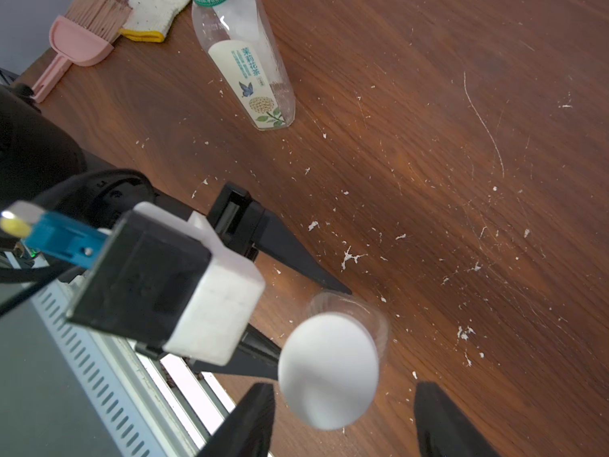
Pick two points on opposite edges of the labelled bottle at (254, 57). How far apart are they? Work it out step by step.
True size ~ 6.4 cm
Endpoints: (219, 70), (277, 50)
Apparent size = sqrt((277 - 219)**2 + (70 - 50)**2) = 61 px
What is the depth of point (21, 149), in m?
0.114
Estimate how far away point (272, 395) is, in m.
0.094
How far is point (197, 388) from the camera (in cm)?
30.8
